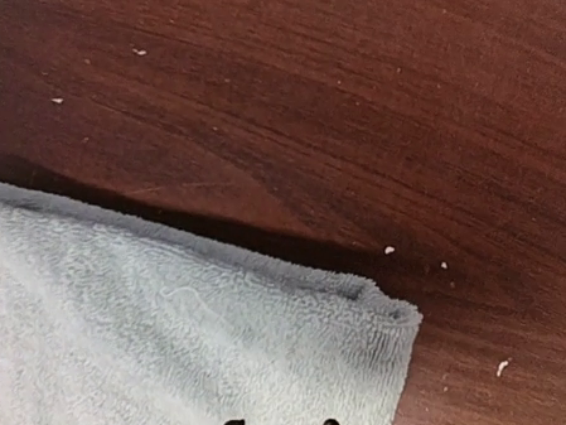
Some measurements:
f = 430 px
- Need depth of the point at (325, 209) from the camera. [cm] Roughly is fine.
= 16
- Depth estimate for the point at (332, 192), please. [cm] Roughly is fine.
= 16
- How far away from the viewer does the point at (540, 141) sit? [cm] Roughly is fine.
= 14
